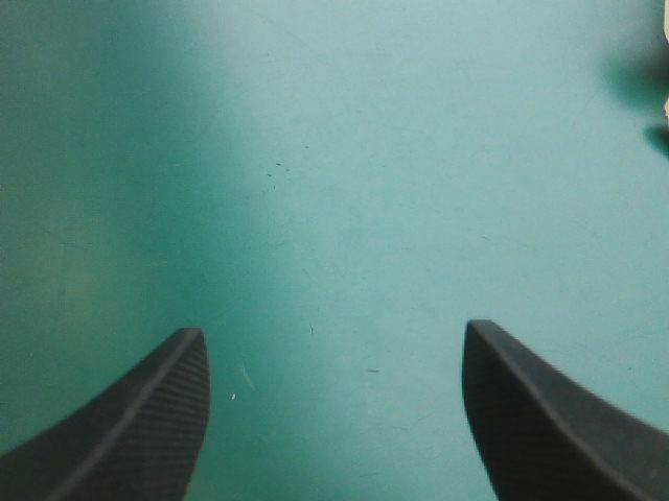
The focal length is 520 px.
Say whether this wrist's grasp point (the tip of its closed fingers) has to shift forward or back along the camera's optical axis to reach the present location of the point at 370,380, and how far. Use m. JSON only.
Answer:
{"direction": "forward", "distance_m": 0.224}

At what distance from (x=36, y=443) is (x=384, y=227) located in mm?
334

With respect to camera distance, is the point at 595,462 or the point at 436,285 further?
the point at 436,285

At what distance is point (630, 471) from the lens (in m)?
0.062

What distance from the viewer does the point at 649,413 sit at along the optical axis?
329 mm

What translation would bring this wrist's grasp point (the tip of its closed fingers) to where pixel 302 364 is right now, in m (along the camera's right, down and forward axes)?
(-0.020, 0.064, 0.231)

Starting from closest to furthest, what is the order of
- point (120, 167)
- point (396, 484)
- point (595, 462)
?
point (595, 462)
point (396, 484)
point (120, 167)

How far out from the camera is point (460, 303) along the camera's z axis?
0.367 meters

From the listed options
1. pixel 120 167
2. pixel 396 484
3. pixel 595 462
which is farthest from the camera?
pixel 120 167

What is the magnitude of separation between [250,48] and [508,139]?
24.8cm

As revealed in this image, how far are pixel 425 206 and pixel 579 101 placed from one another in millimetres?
169

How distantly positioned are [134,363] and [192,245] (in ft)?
0.305

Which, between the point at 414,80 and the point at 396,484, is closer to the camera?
the point at 396,484

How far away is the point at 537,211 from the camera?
398mm

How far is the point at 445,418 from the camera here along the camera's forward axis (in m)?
0.332

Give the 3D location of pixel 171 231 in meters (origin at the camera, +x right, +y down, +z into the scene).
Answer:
(-0.123, 0.005, 0.402)

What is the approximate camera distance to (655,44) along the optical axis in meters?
0.471

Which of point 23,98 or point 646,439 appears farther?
point 23,98

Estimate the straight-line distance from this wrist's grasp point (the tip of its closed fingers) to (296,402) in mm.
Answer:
237

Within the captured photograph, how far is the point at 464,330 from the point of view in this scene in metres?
0.358

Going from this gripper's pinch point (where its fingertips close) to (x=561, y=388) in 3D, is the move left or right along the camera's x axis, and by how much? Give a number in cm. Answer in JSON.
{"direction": "right", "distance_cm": 3.6}

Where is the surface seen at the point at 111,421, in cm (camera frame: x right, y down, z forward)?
(-3.3, 3.0, 7.9)

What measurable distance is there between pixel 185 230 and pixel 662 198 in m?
0.367

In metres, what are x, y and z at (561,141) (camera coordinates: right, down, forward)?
(0.189, -0.068, 0.427)

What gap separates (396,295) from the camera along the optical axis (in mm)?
371

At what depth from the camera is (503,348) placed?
100 millimetres

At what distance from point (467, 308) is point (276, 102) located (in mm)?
239
